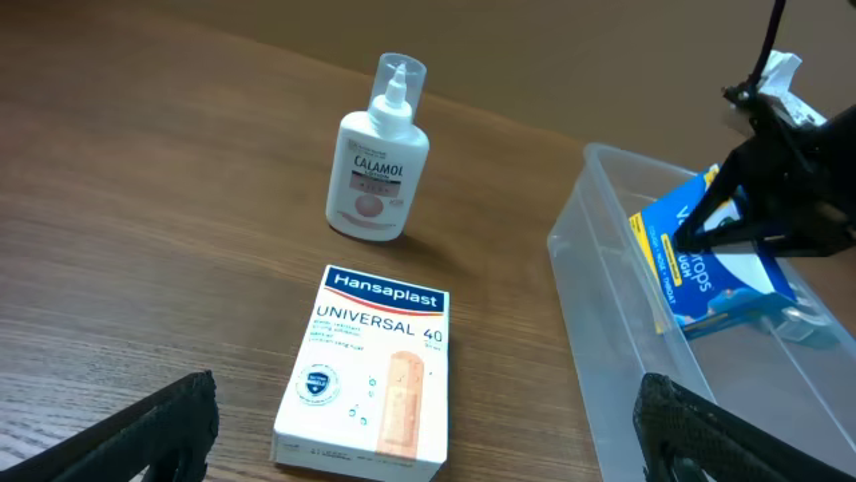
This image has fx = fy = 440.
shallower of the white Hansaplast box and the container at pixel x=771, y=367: The white Hansaplast box.
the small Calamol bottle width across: 61 millimeters.
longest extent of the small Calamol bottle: 138 millimeters.
